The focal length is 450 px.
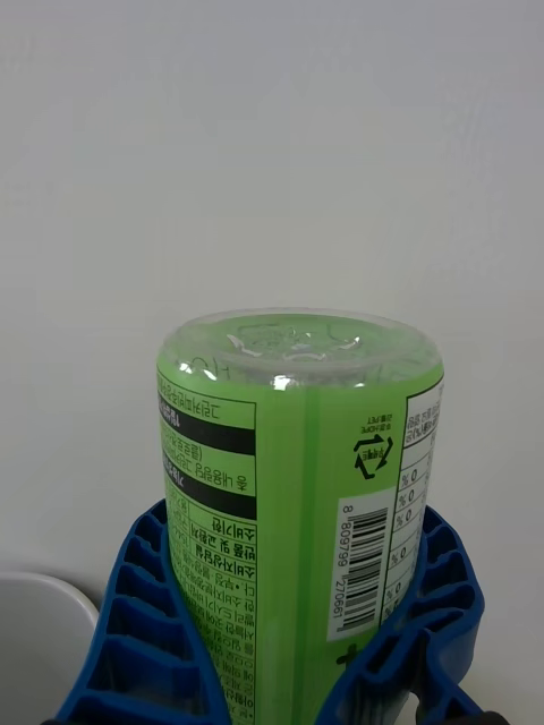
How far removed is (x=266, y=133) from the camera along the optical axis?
0.175 meters

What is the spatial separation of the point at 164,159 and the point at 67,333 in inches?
4.10

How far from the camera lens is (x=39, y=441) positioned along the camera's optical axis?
0.266 metres

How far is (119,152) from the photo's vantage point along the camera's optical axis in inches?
7.41

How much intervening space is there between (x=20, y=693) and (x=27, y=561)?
101 mm

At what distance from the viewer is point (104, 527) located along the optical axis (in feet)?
0.915

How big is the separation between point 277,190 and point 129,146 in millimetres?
66

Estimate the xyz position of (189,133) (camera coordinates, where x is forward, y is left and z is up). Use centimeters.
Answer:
(18.0, 3.3, 9.4)

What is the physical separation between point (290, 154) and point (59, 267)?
0.125 meters

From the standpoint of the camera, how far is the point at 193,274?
20.1 cm

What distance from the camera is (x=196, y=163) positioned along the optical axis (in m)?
0.183

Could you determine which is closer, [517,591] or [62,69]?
[62,69]

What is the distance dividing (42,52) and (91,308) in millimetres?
108

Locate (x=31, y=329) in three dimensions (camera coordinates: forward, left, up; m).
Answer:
(0.237, 0.128, 0.018)

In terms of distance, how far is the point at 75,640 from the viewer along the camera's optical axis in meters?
0.297

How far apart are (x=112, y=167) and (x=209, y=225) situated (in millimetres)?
49

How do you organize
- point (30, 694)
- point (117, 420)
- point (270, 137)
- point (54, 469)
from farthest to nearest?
point (30, 694), point (54, 469), point (117, 420), point (270, 137)

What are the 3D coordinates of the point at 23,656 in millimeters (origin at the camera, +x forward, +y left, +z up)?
(311, 175, -207)

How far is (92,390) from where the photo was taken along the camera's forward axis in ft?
0.788

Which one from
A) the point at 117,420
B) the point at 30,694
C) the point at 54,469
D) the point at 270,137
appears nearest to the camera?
the point at 270,137

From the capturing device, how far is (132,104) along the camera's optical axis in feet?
0.591

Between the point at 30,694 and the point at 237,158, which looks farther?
the point at 30,694

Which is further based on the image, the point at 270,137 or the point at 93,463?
the point at 93,463
